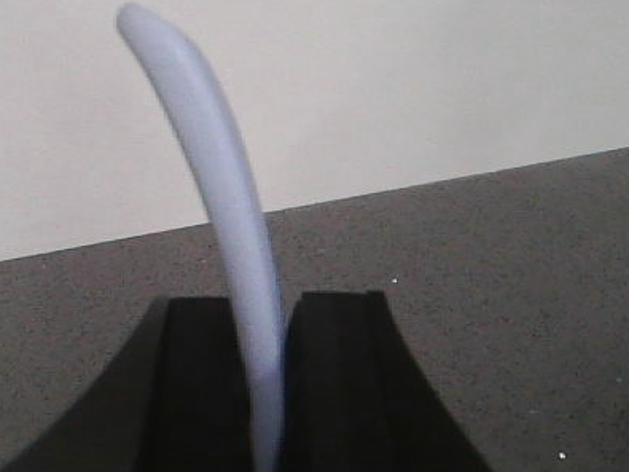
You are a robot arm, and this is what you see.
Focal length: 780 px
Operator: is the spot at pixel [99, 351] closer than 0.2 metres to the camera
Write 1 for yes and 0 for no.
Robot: 0
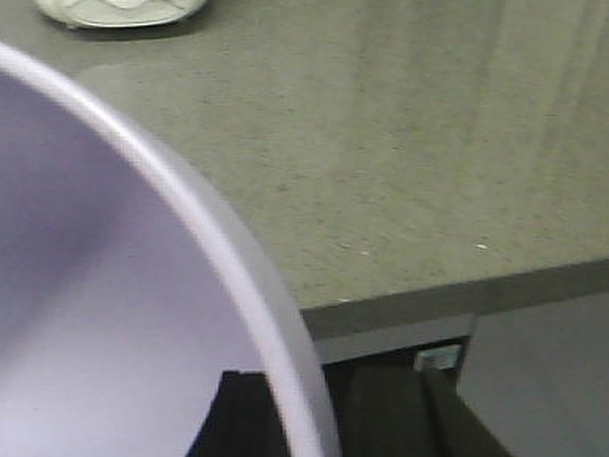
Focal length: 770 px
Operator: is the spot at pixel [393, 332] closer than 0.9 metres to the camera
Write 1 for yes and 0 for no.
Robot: 1
